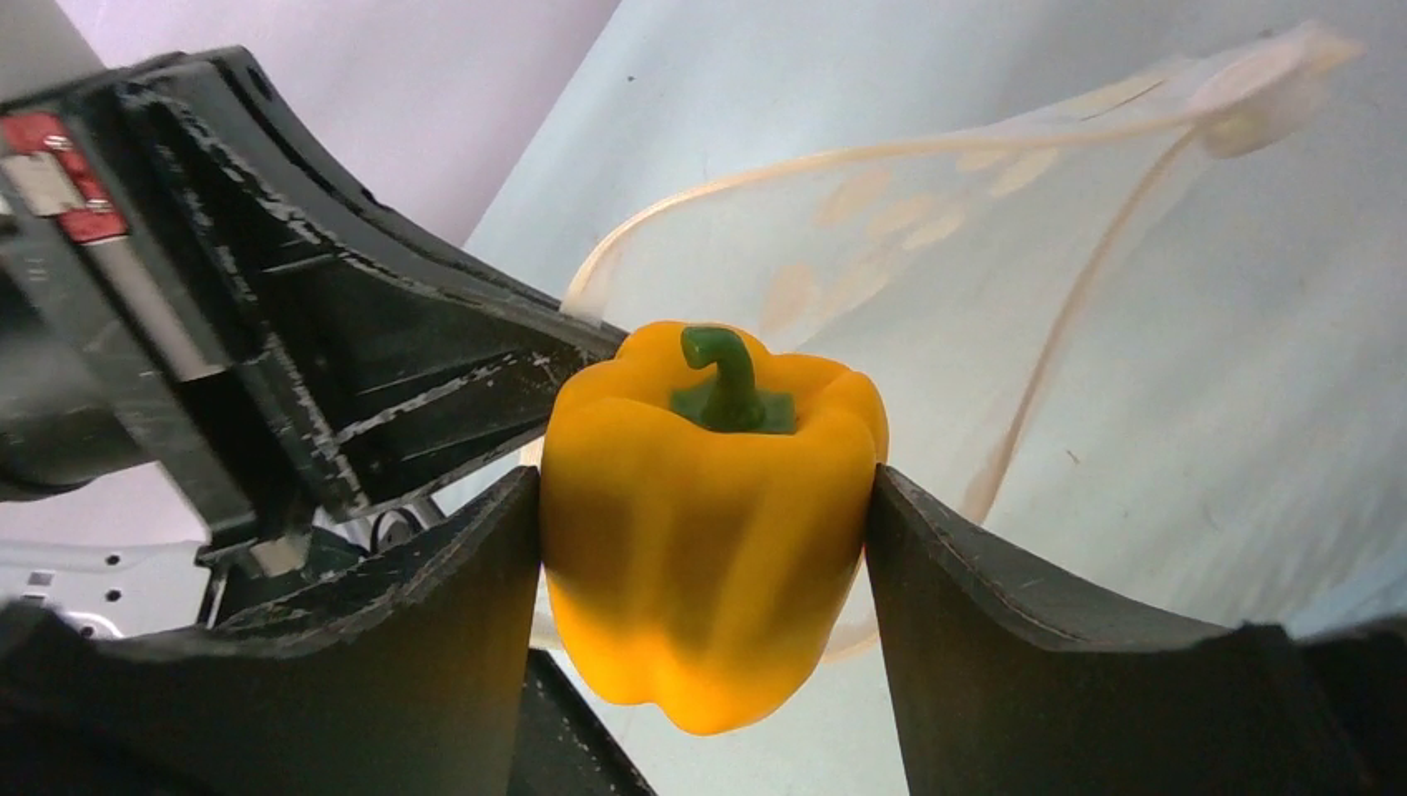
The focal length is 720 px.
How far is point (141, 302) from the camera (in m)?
0.13
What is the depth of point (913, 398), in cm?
35.0
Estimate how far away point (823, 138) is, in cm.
44.8
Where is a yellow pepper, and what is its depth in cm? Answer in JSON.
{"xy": [715, 446], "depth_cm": 12.7}
